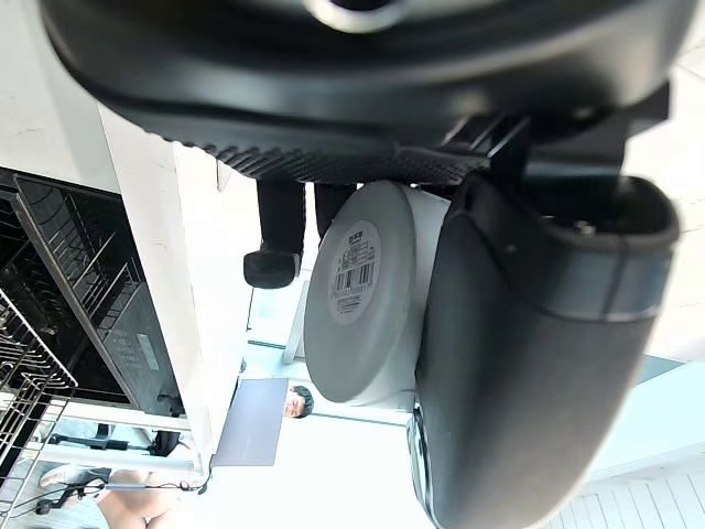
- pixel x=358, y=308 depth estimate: 8.7 centimeters
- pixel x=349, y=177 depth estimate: 10.1 centimeters
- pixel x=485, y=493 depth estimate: 6.3 centimeters
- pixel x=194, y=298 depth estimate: 31.3 centimeters
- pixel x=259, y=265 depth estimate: 12.5 centimeters
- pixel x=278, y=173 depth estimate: 10.0 centimeters
